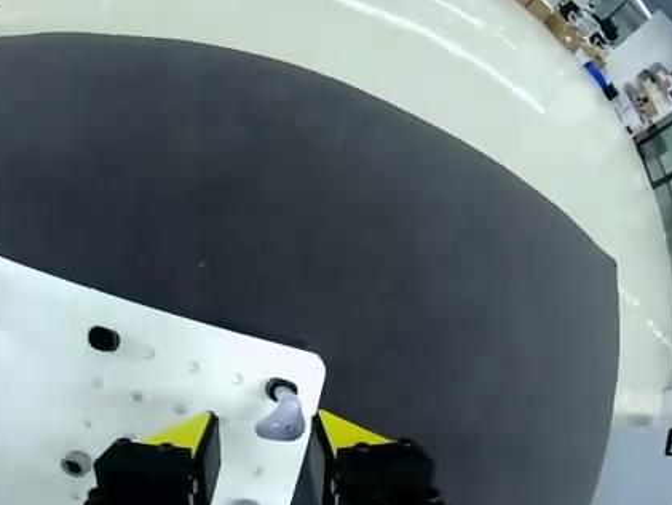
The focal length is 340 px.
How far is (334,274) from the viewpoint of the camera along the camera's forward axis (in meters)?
0.17

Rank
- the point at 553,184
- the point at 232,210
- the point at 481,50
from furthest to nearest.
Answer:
the point at 481,50, the point at 553,184, the point at 232,210

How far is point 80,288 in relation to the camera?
4.68 inches

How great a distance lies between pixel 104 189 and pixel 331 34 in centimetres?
21.6

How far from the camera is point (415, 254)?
0.20 meters

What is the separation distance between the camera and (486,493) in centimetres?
16.8

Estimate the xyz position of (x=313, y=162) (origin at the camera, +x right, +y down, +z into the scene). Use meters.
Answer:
(-0.012, -0.052, 0.190)

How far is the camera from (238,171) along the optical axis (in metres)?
0.17

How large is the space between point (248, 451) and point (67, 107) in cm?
22.2

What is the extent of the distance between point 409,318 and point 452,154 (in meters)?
0.14

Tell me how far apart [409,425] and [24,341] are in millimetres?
200

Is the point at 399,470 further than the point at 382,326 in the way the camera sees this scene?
No

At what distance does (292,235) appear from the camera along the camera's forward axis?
17.1 centimetres

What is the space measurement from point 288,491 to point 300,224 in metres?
0.13

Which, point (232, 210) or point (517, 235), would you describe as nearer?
point (232, 210)

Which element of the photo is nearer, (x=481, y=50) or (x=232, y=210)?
(x=232, y=210)

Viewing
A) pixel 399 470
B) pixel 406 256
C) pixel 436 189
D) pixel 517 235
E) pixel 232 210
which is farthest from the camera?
pixel 517 235

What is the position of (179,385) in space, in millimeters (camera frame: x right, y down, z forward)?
(-65, 56, 123)

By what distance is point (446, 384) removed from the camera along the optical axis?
17.8 cm

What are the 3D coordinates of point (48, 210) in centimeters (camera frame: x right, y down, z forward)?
(-14.4, -2.8, 12.7)

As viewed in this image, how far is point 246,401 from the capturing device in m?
0.13

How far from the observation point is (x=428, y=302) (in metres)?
0.19

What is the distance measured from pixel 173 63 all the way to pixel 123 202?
0.11 meters
